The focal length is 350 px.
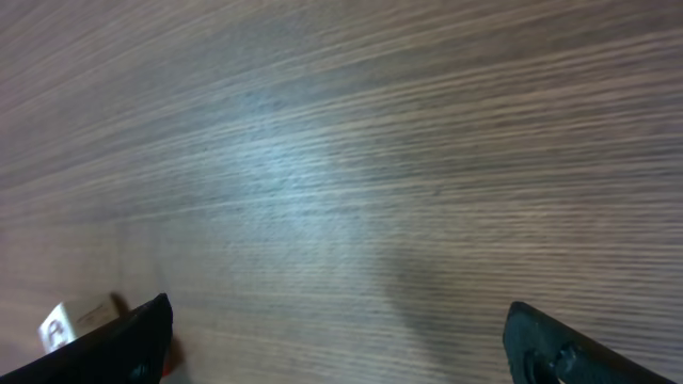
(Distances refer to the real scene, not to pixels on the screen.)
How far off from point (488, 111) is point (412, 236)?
0.057m

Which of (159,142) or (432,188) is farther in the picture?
(159,142)

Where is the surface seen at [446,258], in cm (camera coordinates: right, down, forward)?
(4.3, 2.7, 13.6)

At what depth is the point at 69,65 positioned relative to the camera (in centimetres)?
26.0

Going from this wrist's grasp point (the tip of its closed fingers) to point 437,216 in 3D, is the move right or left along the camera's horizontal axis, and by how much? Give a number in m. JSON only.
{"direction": "right", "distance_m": 0.040}

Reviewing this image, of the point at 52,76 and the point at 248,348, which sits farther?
the point at 52,76

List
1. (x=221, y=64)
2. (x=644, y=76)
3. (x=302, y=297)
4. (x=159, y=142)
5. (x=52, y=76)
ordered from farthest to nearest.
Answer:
1. (x=52, y=76)
2. (x=159, y=142)
3. (x=221, y=64)
4. (x=302, y=297)
5. (x=644, y=76)

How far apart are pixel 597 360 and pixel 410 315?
3.27 inches

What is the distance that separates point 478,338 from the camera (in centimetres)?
13.0

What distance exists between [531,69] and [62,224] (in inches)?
12.44

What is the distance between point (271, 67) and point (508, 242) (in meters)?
0.136

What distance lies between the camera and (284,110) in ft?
0.564

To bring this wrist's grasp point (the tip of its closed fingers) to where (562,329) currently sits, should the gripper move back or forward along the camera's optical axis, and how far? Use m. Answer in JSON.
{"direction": "back", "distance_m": 0.020}

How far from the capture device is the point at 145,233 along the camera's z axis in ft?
0.707

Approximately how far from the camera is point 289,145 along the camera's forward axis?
0.170m

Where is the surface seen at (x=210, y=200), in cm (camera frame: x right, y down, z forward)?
(-7.1, 0.5, 19.2)

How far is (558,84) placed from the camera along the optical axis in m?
0.121

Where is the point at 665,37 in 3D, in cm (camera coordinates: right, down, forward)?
(10.3, -4.8, 10.9)

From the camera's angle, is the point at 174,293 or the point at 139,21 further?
the point at 139,21

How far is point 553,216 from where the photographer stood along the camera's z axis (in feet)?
0.396

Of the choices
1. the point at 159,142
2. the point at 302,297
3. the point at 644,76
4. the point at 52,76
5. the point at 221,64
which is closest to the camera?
the point at 644,76

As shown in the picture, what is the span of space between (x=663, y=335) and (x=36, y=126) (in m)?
0.399

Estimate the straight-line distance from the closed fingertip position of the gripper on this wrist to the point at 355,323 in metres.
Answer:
0.062

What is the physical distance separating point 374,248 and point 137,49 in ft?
0.664

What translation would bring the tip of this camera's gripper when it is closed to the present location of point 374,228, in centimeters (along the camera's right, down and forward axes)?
(1.6, -1.9, 5.5)

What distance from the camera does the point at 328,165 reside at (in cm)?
16.0

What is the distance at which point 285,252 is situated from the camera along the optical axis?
0.555 feet
